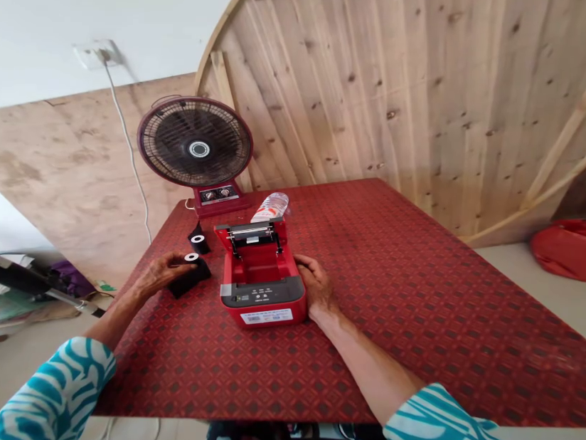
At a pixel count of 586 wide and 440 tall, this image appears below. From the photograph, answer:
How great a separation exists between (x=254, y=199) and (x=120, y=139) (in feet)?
1.965

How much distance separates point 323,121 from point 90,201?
1.064 meters

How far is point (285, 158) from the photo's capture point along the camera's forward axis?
896mm

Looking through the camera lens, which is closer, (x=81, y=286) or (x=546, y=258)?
(x=81, y=286)

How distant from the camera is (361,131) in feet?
2.934

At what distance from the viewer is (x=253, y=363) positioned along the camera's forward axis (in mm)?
320

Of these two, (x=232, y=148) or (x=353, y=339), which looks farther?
(x=232, y=148)

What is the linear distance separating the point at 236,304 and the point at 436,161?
1091mm

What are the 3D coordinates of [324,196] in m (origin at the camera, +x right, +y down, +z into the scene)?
(0.092, -0.099, 0.745)

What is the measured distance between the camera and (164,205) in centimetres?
95.0

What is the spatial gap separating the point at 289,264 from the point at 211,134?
0.464 metres

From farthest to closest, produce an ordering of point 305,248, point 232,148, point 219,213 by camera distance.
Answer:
point 219,213 > point 232,148 > point 305,248

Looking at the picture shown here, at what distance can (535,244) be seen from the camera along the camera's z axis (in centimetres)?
152.5

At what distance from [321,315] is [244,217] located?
16.75 inches

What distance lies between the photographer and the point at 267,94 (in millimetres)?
741

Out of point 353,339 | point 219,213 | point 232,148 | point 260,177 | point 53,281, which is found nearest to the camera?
point 353,339

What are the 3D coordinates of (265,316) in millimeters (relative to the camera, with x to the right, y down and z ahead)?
(-42, 185, 329)

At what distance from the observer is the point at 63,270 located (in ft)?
3.574

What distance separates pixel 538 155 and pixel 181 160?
1474mm

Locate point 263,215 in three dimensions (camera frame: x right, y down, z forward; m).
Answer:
(-0.077, -0.016, 0.566)

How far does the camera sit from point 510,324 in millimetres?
393

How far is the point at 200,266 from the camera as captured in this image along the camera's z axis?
0.446m

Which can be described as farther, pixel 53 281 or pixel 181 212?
pixel 53 281
